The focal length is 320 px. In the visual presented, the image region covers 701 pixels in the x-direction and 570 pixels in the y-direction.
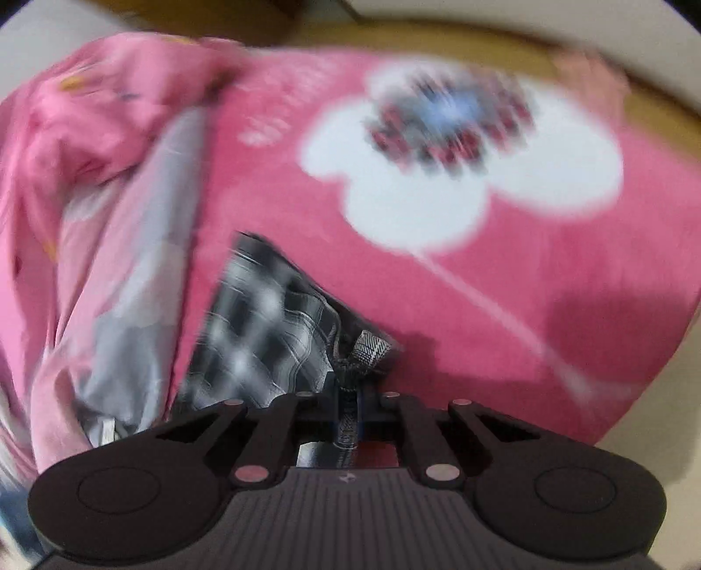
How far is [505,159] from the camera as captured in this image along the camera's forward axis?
18.6cm

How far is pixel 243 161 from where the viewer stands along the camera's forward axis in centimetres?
36.5

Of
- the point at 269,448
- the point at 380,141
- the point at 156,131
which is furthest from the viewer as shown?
the point at 156,131

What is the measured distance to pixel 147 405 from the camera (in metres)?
0.340

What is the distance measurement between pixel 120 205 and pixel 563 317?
530mm

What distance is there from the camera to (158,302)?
332mm

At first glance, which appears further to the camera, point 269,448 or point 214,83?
point 214,83

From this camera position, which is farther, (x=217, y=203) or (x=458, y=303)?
(x=217, y=203)

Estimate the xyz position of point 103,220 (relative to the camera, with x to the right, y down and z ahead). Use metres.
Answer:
(-0.414, -0.137, 0.416)

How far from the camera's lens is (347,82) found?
0.297 meters

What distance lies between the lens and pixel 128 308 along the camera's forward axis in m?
0.320

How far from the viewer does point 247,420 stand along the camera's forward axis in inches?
3.22

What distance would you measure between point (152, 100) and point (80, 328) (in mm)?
368

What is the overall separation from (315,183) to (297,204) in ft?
0.084

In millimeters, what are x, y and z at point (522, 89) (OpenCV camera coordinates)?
(135, -166, 185)

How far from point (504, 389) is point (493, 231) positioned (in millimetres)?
95

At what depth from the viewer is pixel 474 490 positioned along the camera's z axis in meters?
0.050

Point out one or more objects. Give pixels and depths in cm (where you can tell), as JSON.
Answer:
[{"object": "pink bedspread", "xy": [482, 307], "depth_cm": 17.8}, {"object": "checked cloth", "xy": [263, 329]}]
